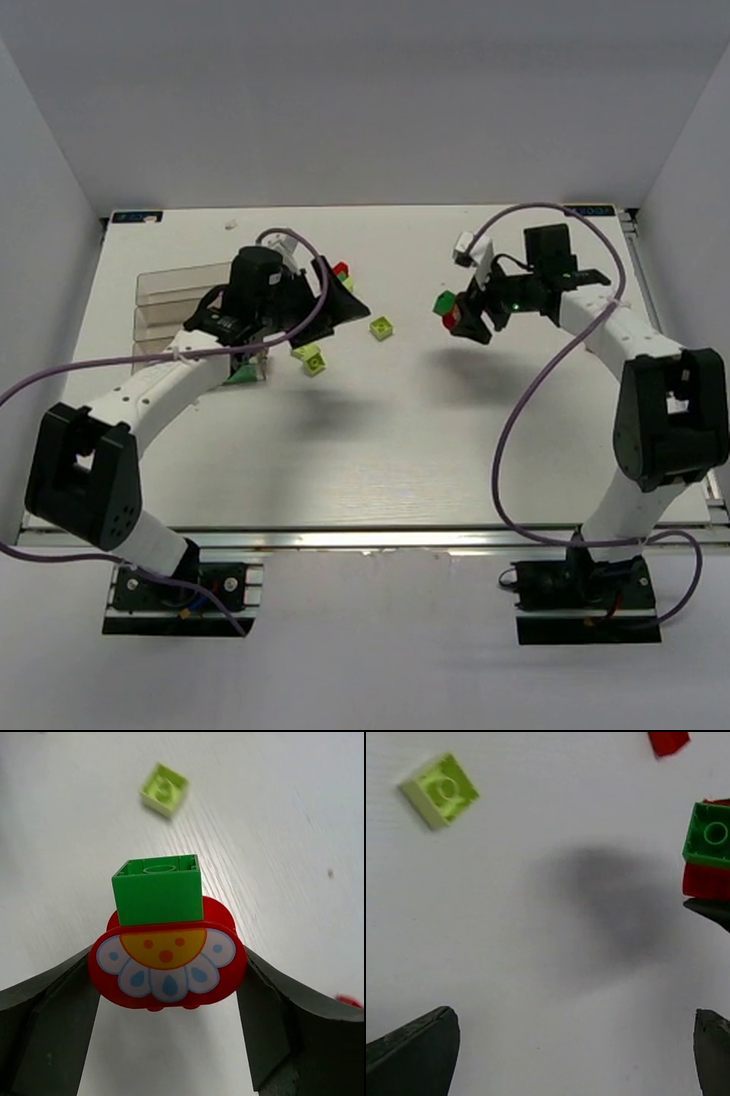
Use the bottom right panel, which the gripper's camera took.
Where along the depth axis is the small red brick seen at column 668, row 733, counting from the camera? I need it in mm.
From the viewpoint of this photo, the small red brick seen at column 668, row 733 is 420 mm away.
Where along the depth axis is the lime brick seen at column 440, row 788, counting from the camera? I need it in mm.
In this image, the depth of the lime brick seen at column 440, row 788 is roughly 270 mm.
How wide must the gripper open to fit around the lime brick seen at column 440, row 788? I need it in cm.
The real width of the lime brick seen at column 440, row 788 is roughly 3.8 cm.
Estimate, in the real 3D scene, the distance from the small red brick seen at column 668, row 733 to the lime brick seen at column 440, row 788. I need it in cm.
In the real scene, the small red brick seen at column 668, row 733 and the lime brick seen at column 440, row 788 are separated by 24.8 cm, point to point.
